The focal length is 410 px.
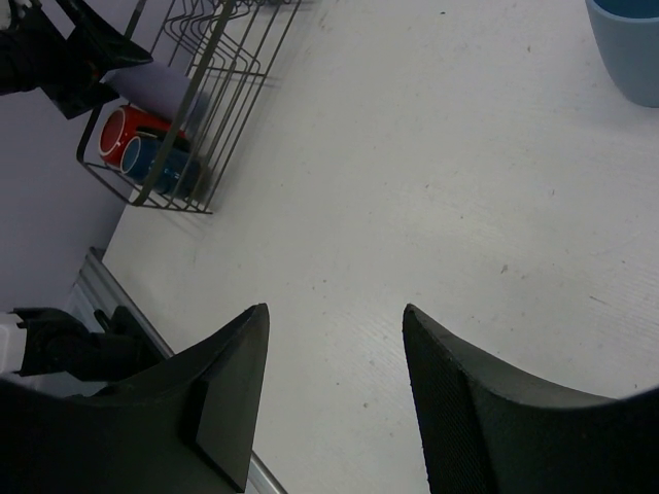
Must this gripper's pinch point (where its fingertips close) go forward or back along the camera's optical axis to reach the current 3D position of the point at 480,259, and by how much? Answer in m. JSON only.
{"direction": "forward", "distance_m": 0.163}

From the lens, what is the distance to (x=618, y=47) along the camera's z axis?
217 mm

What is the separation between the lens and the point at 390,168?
15.11 inches

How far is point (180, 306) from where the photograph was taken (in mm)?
542

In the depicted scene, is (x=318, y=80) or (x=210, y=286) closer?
(x=318, y=80)

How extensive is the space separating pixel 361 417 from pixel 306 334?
9.6 centimetres

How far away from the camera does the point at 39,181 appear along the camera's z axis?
0.646m

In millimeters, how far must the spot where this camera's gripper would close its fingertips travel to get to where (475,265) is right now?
197

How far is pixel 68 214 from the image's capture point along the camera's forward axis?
2.274ft

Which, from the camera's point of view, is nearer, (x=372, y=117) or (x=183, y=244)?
(x=372, y=117)

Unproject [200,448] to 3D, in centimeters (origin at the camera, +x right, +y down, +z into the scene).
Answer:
(-2.5, 3.6, 7.4)

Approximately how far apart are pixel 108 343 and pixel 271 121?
1.149 feet

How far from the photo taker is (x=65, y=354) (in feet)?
1.510

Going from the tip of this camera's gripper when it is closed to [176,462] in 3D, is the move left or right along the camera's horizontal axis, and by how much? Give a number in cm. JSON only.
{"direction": "left", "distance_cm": 2.5}

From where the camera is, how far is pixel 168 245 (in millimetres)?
595

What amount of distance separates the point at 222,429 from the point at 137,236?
0.649 meters

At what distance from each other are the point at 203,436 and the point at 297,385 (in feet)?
1.084

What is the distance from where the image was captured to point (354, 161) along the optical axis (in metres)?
0.414

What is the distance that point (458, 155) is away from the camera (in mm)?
344

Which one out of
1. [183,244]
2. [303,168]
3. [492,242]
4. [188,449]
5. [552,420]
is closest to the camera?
[552,420]

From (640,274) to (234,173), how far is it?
1.472ft

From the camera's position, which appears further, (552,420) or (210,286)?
(210,286)

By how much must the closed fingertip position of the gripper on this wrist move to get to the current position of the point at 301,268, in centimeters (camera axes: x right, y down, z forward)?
(-3.7, -0.3, 27.4)

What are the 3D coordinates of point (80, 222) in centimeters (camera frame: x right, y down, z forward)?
(-45.6, -5.4, 71.3)

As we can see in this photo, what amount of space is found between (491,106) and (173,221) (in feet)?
1.517

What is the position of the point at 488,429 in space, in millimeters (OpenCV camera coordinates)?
(24, 27, 63)

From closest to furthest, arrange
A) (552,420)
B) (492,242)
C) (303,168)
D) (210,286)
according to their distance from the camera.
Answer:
(552,420), (492,242), (303,168), (210,286)
